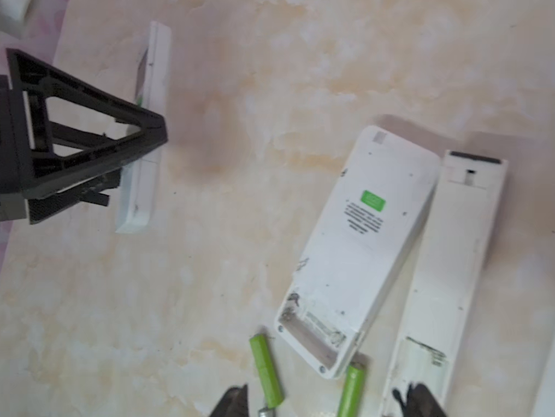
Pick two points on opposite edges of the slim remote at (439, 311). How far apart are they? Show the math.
Physical span ≈ 2.9 cm
Opposite edges: (405, 303), (467, 319)
Apparent span = √((467 - 405)² + (319 - 303)²) = 64 px
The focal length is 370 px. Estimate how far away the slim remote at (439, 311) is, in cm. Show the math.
Depth = focal length · physical span / apparent span = 370 · 2.9 / 64 = 16.8 cm
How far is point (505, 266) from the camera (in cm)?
18.7
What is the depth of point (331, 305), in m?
0.215
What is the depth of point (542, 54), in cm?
19.3
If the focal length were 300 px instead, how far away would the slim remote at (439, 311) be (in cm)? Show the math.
Depth = focal length · physical span / apparent span = 300 · 2.9 / 64 = 13.6 cm
